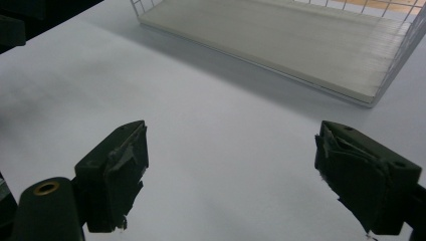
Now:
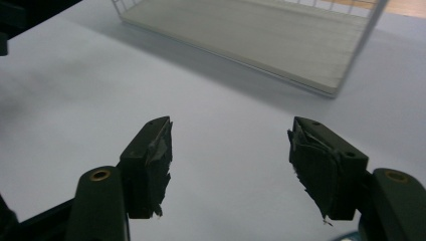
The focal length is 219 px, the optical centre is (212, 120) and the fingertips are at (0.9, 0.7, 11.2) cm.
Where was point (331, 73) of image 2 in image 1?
[367, 81]
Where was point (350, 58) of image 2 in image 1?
[389, 65]
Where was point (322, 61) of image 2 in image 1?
[356, 68]
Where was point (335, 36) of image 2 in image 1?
[369, 41]
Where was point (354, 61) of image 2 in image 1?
[395, 69]
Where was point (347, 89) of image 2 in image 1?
[386, 99]
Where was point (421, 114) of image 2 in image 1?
out of view
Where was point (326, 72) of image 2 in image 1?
[361, 80]
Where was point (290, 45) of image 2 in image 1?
[320, 50]
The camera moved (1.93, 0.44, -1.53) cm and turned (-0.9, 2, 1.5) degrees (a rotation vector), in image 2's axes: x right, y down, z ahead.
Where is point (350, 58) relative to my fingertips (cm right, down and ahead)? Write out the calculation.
Same point in image 1: (389, 65)
Lens distortion: small
Corrected for the turn = (389, 65) rotated by (0.9, -2, -1.5) degrees = (376, 58)
Parallax in x = 376 − 350 = 26 px
Pixels from centre = 376 − 212 = 164 px
Depth = (focal length × move right − pixels from centre × move ahead) / parallax = (219 × 1.93 − 164 × (-1.53)) / 26 = (422.67 − (-250.92)) / 26 = 673.59 / 26 = 25.9 cm
Right of the camera = (x − centre x) × depth / focal length = (350 − 212) × 25.9 / 219 = 16.3 cm
Down from the camera = (y − centre y) × depth / focal length = (58 − 120) × 25.9 / 219 = -7.3 cm
Offset = (right, down, depth) − fingertips = (16.3, -7.3, 25.9) − (0.9, 0.7, 11.2) = (15.4, -8.0, 14.7) cm
Between the fingers? no
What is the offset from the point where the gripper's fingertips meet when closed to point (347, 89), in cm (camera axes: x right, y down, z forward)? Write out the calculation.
Same point in image 1: (386, 99)
Lens distortion: small
Corrected for the turn = (386, 99) rotated by (0.9, -2, -1.5) degrees = (374, 92)
Parallax in x = 374 − 347 = 27 px
Pixels from centre = 374 − 212 = 162 px
Depth = (focal length × move right − pixels from centre × move ahead) / parallax = (219 × 1.93 − 162 × (-1.53)) / 27 = (422.67 − (-247.86)) / 27 = 670.53 / 27 = 24.8 cm
Right of the camera = (x − centre x) × depth / focal length = (347 − 212) × 24.8 / 219 = 15.3 cm
Down from the camera = (y − centre y) × depth / focal length = (89 − 120) × 24.8 / 219 = -3.5 cm
Offset = (right, down, depth) − fingertips = (15.3, -3.5, 24.8) − (0.9, 0.7, 11.2) = (14.4, -4.2, 13.6) cm
Between the fingers? no
